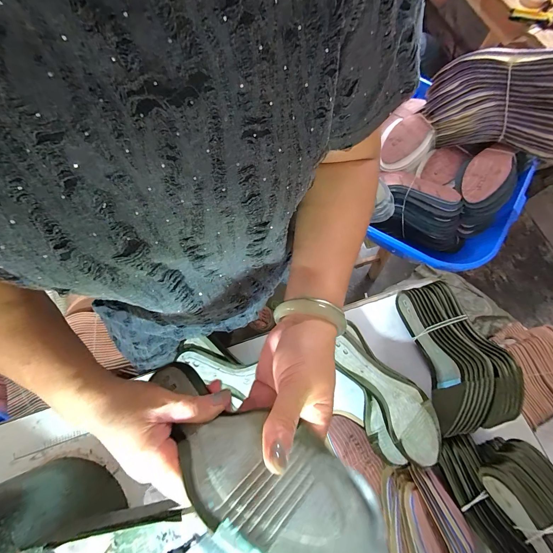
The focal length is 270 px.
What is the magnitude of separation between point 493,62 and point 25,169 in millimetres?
798

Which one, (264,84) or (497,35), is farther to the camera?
(497,35)

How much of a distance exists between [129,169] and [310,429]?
0.211 meters

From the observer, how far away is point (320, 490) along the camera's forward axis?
181 millimetres

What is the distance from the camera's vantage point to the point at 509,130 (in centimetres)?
61.3

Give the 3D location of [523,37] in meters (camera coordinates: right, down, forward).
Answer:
(0.887, -0.860, 1.001)

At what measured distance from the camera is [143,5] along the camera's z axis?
4.78 inches

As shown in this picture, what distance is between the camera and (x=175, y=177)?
0.168 metres

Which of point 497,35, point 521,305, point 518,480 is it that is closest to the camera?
point 518,480

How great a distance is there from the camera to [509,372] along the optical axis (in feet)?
1.443

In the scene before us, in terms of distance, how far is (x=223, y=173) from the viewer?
176mm

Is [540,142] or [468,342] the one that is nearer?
[468,342]

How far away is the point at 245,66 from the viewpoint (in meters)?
0.142

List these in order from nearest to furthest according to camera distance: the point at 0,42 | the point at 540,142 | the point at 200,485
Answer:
the point at 0,42 → the point at 200,485 → the point at 540,142

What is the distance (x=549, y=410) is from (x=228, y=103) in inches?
52.75

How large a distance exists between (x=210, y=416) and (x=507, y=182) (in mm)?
738

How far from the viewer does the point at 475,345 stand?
47.4 centimetres

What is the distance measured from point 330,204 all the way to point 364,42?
0.130 m

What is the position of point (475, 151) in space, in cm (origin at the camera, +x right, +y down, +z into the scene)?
(46.9, -29.5, 65.6)

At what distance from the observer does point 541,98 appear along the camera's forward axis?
1.837ft

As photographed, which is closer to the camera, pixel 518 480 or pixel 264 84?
pixel 264 84

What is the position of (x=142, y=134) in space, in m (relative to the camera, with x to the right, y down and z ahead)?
(-0.073, -0.077, 0.150)

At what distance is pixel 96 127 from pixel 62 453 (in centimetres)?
57.5
